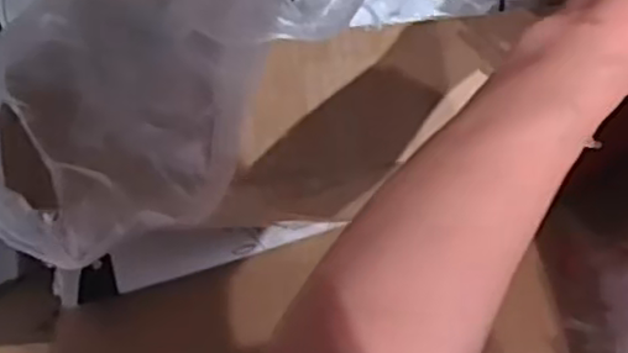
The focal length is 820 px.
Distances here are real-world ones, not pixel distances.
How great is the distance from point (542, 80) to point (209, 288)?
555mm

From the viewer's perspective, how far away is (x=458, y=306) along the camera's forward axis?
310 mm

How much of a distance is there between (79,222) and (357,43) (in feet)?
0.759

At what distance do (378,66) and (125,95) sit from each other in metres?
0.181

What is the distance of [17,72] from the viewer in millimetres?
576

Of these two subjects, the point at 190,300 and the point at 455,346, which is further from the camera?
the point at 190,300

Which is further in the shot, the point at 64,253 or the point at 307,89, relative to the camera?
the point at 307,89

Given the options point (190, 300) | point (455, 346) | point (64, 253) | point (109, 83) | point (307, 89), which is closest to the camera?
point (455, 346)

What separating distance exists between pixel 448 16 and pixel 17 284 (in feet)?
2.358

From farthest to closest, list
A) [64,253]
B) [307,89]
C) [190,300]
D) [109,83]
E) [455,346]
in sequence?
[190,300] → [307,89] → [109,83] → [64,253] → [455,346]

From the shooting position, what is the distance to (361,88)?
58.5 centimetres

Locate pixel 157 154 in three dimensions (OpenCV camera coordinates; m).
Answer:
(-0.104, -0.015, 0.547)

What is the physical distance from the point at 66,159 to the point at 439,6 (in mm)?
287

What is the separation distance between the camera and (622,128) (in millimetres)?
1128

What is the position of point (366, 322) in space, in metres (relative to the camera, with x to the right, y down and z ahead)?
(0.018, 0.050, 0.289)

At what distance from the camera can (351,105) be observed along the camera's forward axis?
58.3cm

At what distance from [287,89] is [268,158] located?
53 millimetres

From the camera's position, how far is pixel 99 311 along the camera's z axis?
0.809 m

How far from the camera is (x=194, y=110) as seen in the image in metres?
0.553

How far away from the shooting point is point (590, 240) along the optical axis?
97.3 cm

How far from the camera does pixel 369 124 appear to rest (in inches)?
22.75

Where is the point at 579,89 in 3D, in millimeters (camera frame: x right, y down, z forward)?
(110, -37, 336)

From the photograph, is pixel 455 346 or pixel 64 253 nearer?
pixel 455 346
